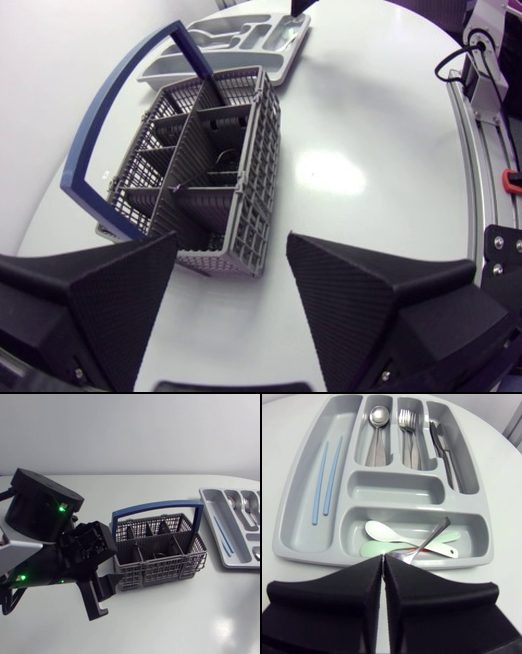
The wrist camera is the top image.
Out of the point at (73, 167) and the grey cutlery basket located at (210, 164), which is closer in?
the point at (73, 167)
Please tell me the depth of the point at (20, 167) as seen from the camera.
41.2 cm
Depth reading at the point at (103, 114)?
13.1 cm
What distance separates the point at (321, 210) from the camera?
28.9 cm
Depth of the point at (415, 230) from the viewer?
24.5 cm
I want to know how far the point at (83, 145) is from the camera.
11.9 cm
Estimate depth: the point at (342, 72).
39.1 cm
